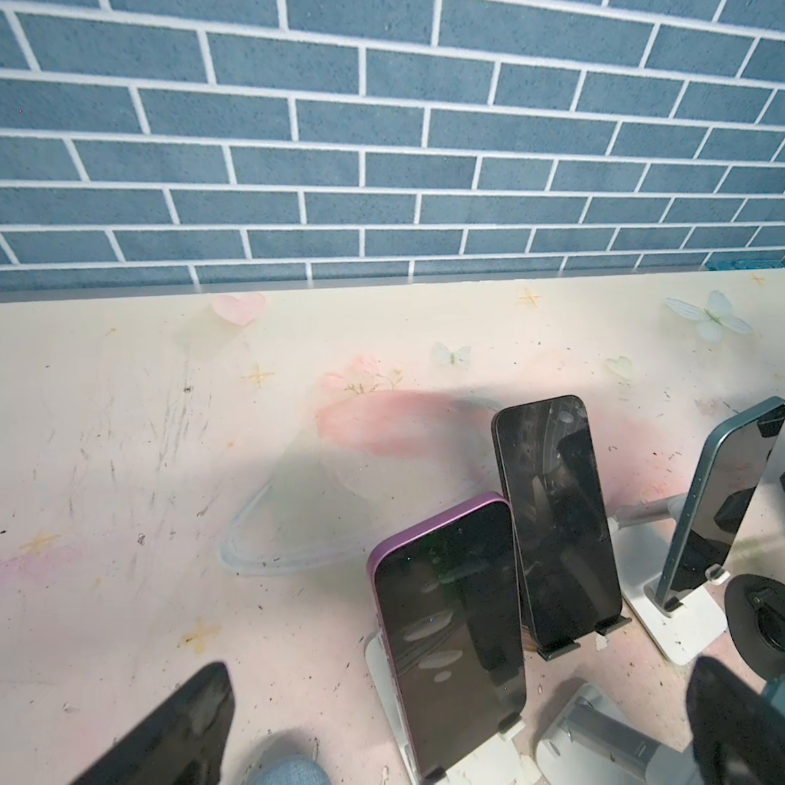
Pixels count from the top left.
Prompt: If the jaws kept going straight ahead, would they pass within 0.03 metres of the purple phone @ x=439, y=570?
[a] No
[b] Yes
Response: [a]

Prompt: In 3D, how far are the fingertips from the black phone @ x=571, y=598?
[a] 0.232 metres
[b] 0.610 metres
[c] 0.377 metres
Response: [a]

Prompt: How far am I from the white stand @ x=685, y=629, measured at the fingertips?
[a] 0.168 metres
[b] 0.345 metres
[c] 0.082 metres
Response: [b]

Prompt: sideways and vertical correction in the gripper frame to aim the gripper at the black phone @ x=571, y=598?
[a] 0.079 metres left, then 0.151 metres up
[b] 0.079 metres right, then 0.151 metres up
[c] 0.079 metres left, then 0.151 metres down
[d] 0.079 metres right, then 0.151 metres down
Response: [d]

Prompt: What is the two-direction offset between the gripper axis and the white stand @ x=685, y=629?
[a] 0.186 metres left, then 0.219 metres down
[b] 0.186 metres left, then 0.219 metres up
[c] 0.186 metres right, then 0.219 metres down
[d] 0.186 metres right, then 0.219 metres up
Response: [c]

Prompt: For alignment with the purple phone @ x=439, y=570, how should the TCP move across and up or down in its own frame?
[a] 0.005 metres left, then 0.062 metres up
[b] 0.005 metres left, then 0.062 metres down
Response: [b]

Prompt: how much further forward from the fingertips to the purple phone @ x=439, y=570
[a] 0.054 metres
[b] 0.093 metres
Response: [b]

